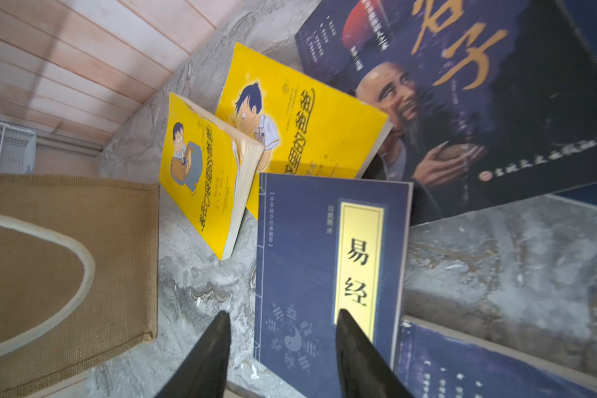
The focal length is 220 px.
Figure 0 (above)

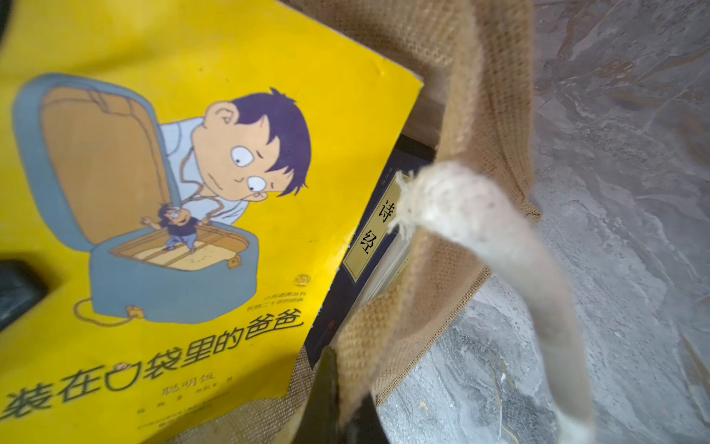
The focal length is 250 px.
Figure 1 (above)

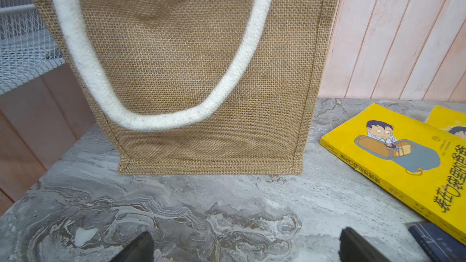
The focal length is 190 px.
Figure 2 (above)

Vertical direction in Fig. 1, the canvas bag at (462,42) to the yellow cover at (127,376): down.
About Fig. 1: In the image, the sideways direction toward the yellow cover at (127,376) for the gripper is left.
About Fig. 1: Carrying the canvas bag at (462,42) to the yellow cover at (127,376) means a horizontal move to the left in the frame.
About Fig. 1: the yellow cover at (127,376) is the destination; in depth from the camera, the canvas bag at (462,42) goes farther
